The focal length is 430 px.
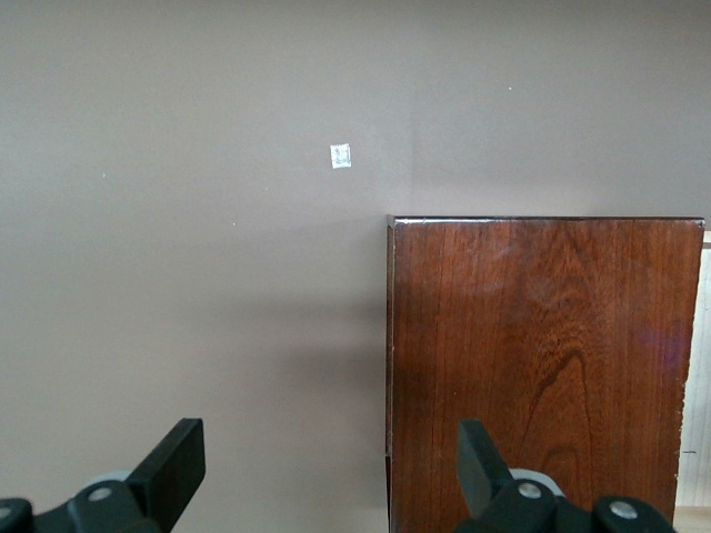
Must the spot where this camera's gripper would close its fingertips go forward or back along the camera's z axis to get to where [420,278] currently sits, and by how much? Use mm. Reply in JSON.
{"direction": "forward", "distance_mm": 197}

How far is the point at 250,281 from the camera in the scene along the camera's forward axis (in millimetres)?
578

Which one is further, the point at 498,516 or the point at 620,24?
the point at 620,24

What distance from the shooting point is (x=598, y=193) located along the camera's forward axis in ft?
1.814

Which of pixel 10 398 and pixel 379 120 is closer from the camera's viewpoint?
pixel 379 120

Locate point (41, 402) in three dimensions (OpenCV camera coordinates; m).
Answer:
(-0.452, 0.187, 0.608)

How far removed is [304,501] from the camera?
2.031 feet

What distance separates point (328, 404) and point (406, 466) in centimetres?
23.1

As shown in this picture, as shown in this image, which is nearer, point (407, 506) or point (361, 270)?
point (407, 506)

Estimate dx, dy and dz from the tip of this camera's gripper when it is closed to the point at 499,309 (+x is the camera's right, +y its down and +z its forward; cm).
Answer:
(12.9, -3.0, 19.9)

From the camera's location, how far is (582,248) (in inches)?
13.98

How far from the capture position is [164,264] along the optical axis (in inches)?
22.75

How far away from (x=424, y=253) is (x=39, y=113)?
0.544m

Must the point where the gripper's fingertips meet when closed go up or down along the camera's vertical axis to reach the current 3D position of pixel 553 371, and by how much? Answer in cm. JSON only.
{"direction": "down", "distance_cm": 2.4}

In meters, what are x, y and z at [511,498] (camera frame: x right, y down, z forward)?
(0.037, 0.055, 0.103)

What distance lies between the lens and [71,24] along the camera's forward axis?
53.9 cm

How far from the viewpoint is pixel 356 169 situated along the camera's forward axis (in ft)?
1.822

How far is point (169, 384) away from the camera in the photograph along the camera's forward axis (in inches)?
23.64

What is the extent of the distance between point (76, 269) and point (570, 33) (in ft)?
2.335

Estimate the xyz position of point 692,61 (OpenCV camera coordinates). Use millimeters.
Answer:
(412, -259, 529)

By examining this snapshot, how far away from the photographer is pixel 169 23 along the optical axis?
535mm

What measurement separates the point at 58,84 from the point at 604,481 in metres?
0.762

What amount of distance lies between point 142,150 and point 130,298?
0.199 m

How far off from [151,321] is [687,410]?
2.165 ft

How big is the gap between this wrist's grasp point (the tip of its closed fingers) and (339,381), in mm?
439

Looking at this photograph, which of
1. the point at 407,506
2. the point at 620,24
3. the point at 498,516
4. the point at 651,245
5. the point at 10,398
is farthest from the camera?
the point at 10,398

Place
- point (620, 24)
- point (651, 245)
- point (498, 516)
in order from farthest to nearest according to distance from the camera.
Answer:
point (620, 24) → point (651, 245) → point (498, 516)
